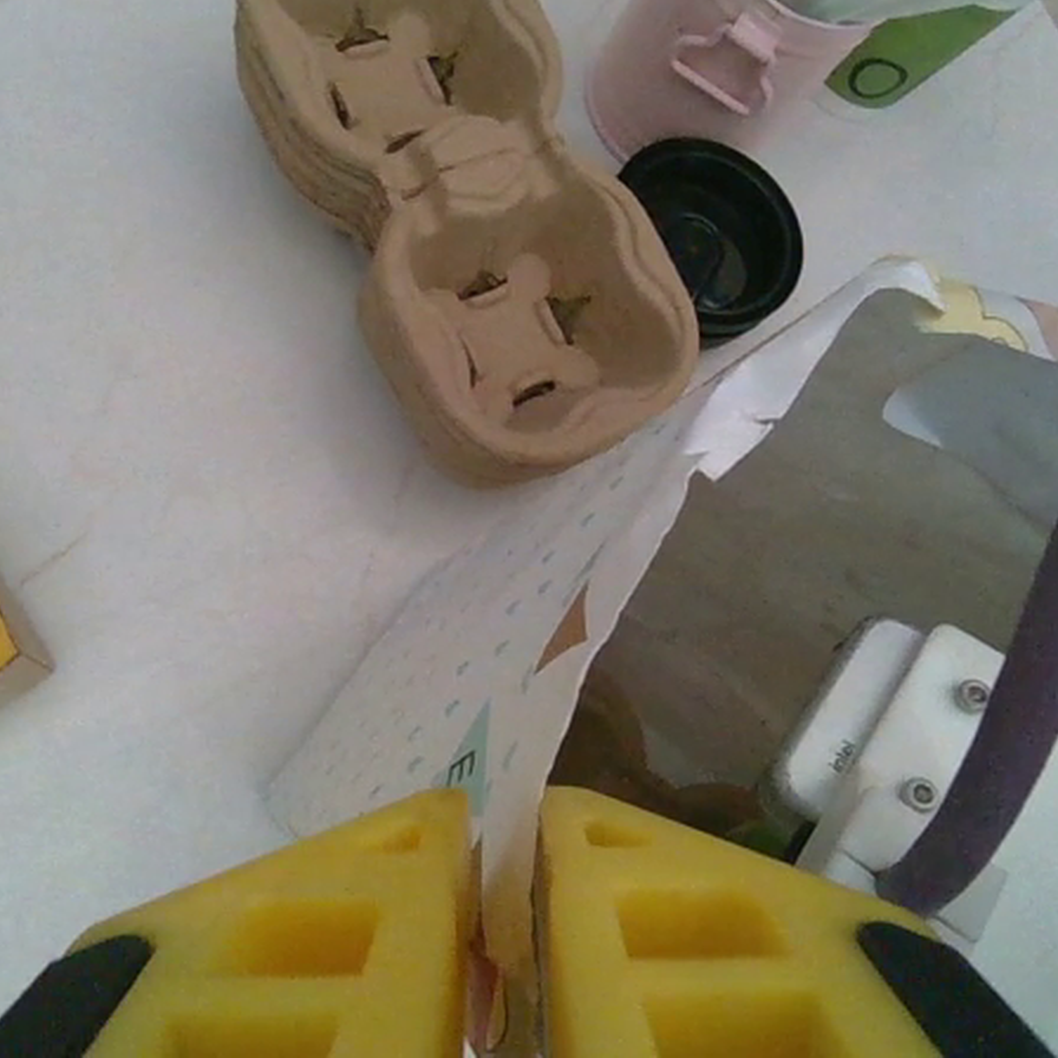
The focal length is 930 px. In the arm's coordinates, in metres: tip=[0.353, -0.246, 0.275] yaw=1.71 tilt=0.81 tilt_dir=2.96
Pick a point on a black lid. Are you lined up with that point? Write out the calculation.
Black lid: at (726, 220)
Where the gripper would land, going straight down: (503, 835)
Error right in the image: about 0.180 m
Error up in the image: about 0.247 m
Image right, in the arm's axes = (cos(yaw), sin(yaw)) = (cos(1.71), sin(1.71)) = (-0.139, 0.990)
Image up, in the arm's axes = (-sin(yaw), cos(yaw)) = (-0.990, -0.139)
Move = error right * image right + error up * image up = 0.180 * (-0.139, 0.990) + 0.247 * (-0.990, -0.139) = (-0.270, 0.144) m
Goal = tip + move = (0.353, -0.246) + (-0.270, 0.144) = (0.083, -0.102) m
Length of the move = sqrt((-0.270)^2 + 0.144^2) = 0.306 m
Lined up (within 0.02 m)? 0.306 >= 0.02, so no
